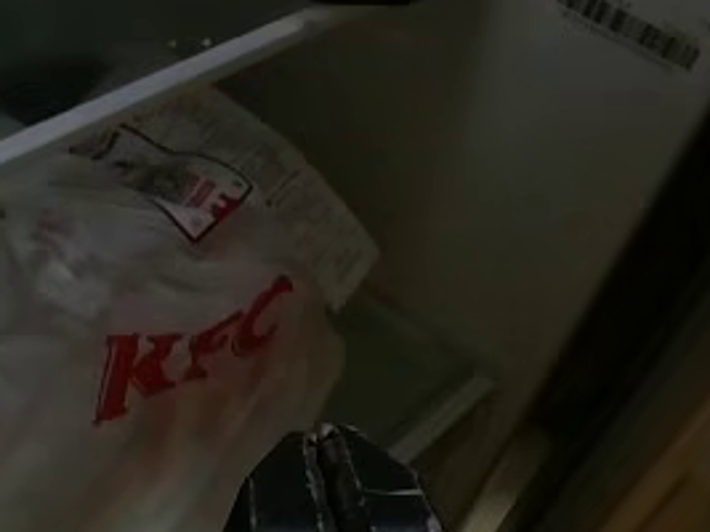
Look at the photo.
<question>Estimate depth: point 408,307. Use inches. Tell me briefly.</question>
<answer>Along the camera's viewing axis, point 408,307 is 22.2in out.</answer>
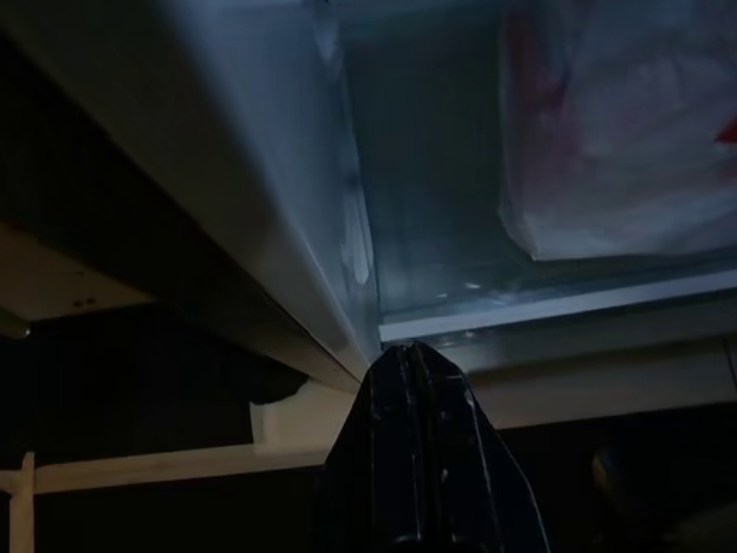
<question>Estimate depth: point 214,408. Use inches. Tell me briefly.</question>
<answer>Along the camera's viewing axis, point 214,408 is 24.8in out.</answer>
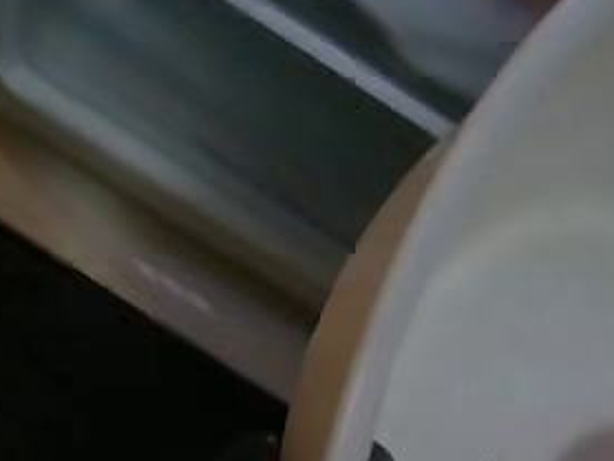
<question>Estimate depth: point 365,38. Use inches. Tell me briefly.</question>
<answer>Along the camera's viewing axis, point 365,38 is 17.2in out.</answer>
